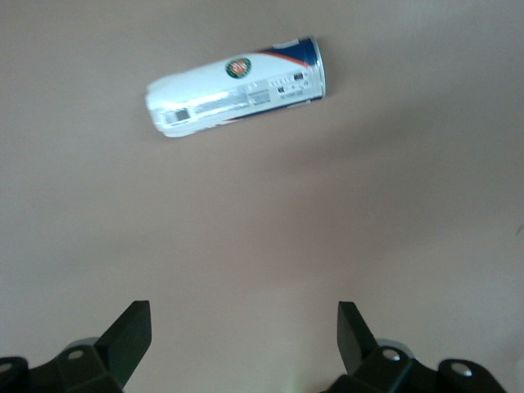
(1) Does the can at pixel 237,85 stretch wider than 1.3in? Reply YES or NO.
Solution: YES.
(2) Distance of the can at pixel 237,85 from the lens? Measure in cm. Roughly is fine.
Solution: 36cm.
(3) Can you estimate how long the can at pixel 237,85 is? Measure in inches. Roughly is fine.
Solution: 8in.
